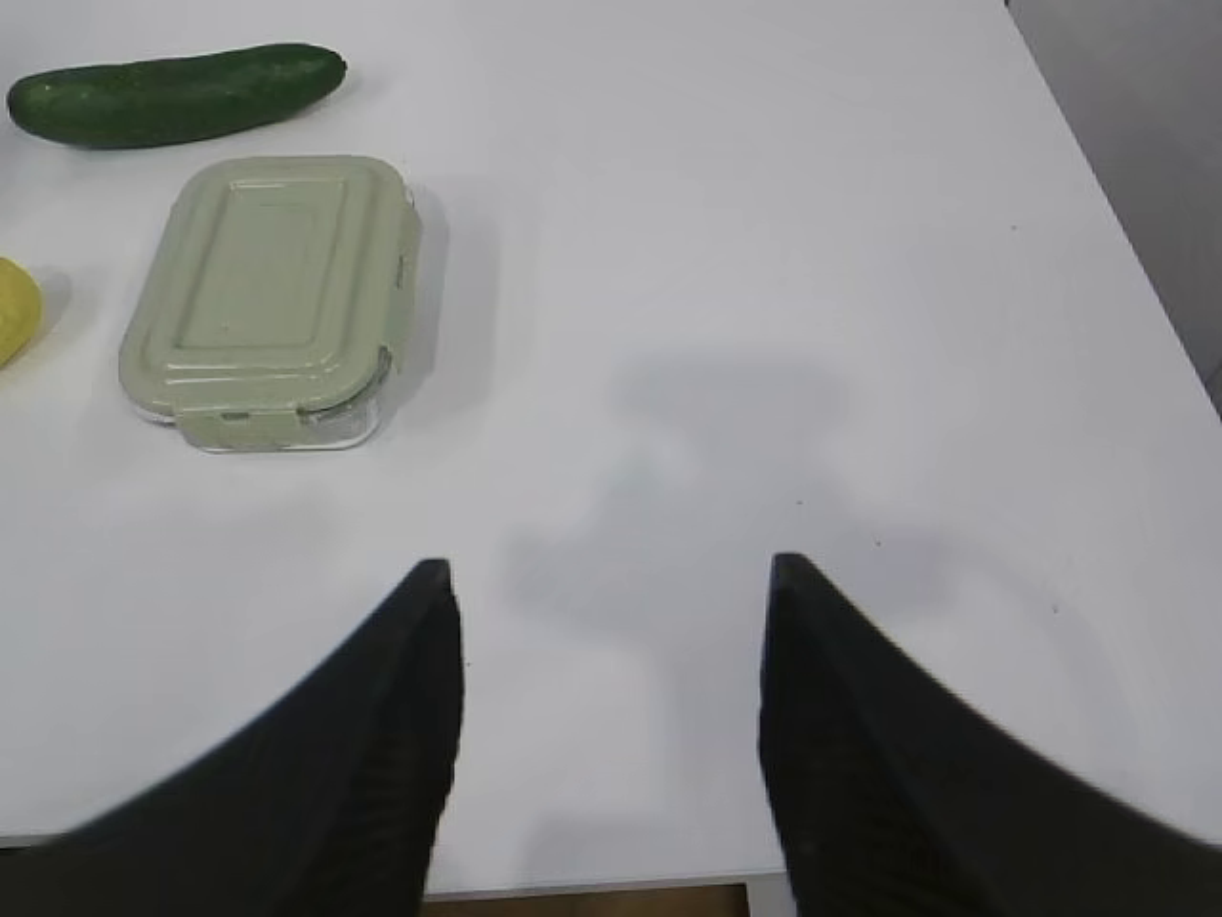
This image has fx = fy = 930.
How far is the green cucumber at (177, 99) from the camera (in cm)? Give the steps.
Physical size ≈ 4.1 cm
Endpoints: (173, 60), (182, 141)
Apparent size = sqrt((182 - 173)^2 + (141 - 60)^2) = 81 px
Distance = focal length * physical size / apparent size = 930 * 4.1 / 81 = 47.1 cm
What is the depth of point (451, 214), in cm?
47.8
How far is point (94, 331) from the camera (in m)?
0.440
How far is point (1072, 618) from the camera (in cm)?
35.1
